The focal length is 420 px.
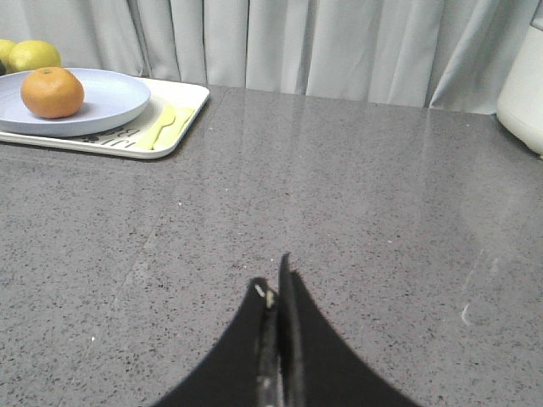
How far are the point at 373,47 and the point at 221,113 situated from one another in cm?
29.1

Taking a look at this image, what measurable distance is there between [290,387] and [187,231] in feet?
1.069

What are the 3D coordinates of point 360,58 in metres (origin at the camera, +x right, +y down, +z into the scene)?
(0.159, -0.236, 0.729)

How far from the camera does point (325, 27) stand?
698mm

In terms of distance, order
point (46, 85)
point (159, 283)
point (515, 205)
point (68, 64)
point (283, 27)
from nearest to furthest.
point (159, 283), point (515, 205), point (46, 85), point (283, 27), point (68, 64)

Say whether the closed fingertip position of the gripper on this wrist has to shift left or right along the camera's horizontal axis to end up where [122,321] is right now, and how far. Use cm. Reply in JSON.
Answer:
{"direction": "left", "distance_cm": 10.6}

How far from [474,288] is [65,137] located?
1.568 feet

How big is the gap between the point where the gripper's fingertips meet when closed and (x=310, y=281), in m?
0.238

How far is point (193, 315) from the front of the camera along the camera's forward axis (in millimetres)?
308

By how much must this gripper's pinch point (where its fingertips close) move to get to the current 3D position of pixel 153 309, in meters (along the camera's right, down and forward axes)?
(-0.088, 0.053, 0.192)

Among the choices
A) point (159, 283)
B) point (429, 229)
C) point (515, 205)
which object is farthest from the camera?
point (515, 205)

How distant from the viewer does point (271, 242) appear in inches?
15.34

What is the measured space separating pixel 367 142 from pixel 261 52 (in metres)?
0.262

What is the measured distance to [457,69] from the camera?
0.732 m

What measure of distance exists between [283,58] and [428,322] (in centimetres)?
55.1

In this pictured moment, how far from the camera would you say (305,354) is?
76 mm

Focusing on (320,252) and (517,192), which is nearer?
(320,252)

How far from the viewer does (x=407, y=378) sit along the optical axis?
0.279m

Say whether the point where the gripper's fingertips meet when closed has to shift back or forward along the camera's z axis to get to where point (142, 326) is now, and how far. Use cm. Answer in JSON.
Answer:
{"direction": "forward", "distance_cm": 17.8}

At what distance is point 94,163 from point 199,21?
36.3 centimetres

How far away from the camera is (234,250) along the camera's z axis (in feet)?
1.227

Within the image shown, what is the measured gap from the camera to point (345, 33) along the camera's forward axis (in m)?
0.705

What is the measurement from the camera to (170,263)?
0.352 metres

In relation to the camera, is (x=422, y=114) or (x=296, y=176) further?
(x=422, y=114)

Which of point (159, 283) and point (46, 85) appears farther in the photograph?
point (46, 85)

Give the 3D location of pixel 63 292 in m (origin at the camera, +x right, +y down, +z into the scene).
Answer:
(-0.153, 0.074, 0.314)

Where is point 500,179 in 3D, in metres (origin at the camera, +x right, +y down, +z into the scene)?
(0.299, -0.019, 0.544)
